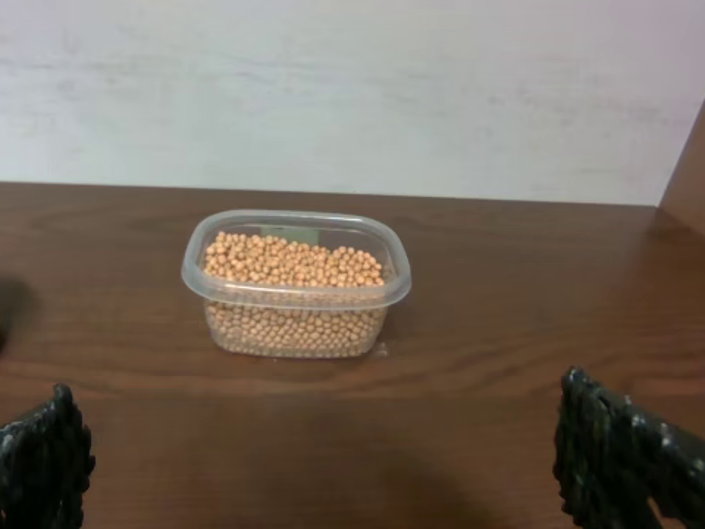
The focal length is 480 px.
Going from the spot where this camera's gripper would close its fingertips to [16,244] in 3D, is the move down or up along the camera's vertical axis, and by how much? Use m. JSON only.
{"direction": "up", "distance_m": 0.054}

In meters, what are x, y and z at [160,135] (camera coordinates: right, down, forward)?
(-0.230, -0.155, 0.552)

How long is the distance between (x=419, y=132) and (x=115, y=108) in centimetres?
36.6

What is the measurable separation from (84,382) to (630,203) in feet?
2.358

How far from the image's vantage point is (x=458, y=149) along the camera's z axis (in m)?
0.622

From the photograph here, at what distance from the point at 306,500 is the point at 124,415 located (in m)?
0.126

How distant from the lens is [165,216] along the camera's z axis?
51.8cm

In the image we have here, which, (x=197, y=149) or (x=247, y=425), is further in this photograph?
(x=197, y=149)

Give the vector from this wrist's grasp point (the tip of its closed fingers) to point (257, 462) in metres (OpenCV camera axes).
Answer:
(-0.047, 0.081, 0.180)

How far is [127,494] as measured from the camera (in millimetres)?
245

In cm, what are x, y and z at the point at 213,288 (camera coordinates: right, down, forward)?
(-8.9, 1.5, 29.8)

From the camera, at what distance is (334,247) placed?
39.3cm

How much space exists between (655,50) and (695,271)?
268mm

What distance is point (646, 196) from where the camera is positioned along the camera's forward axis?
704mm

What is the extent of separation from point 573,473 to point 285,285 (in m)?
0.232

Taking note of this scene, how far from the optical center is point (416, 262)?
49.6 centimetres

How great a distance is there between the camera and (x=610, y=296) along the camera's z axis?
487mm

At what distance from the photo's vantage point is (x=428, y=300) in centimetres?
44.0

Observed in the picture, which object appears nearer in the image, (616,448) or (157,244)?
(616,448)

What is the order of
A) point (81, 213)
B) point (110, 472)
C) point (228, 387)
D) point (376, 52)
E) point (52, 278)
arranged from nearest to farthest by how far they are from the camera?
point (110, 472)
point (228, 387)
point (52, 278)
point (81, 213)
point (376, 52)

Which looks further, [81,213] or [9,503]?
[81,213]

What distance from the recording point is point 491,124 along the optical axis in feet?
2.006

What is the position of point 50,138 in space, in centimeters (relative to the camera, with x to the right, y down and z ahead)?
(-35.9, -15.0, 53.3)

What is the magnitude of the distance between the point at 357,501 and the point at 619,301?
0.344m

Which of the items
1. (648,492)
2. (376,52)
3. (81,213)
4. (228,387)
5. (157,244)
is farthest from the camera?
(376,52)

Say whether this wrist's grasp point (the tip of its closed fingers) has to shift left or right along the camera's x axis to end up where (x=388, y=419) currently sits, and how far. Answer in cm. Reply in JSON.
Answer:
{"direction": "right", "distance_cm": 3.2}

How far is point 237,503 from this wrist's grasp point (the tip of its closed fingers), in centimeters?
19.0
